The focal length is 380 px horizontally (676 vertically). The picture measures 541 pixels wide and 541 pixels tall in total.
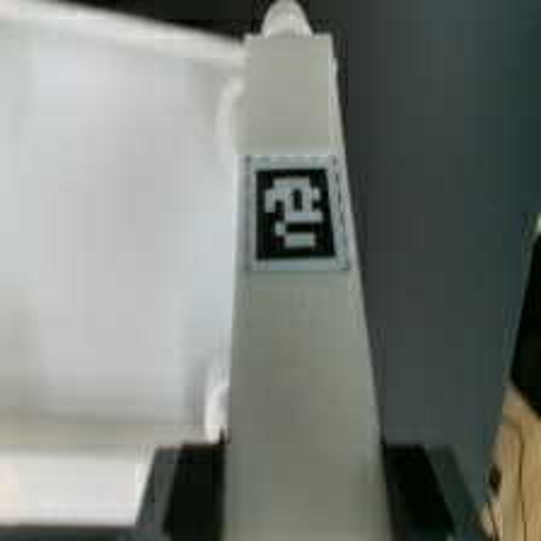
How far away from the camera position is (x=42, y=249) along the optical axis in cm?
22.6

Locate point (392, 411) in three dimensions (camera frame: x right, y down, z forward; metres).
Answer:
(0.088, 0.061, 0.285)

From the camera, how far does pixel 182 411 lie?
0.26 m

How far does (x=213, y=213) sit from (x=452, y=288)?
17.0 centimetres

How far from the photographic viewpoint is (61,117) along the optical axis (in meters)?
0.21

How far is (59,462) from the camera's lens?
228mm

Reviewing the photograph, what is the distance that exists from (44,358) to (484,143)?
293 millimetres

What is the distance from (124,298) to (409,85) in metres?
0.19

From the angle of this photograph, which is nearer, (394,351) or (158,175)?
(158,175)

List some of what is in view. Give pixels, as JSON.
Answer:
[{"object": "leg", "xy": [298, 315]}]

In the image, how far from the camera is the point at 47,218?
0.22 m

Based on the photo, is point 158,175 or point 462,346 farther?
point 462,346

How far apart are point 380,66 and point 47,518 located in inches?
10.05

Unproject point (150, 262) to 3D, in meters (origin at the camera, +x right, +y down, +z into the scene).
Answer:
(-0.076, -0.001, 0.236)

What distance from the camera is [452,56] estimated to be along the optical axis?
0.24 meters

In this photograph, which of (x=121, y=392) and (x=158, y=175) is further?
(x=121, y=392)

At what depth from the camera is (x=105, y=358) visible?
0.802ft

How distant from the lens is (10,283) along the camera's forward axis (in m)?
0.23
